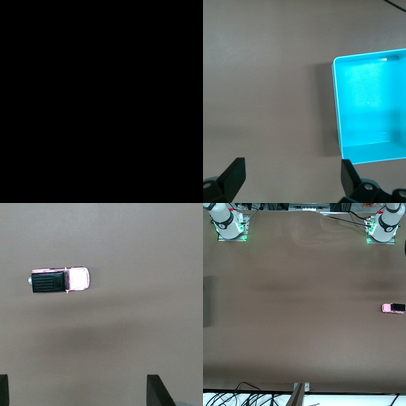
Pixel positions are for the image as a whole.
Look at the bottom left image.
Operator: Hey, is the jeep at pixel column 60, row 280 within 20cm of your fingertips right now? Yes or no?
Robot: no
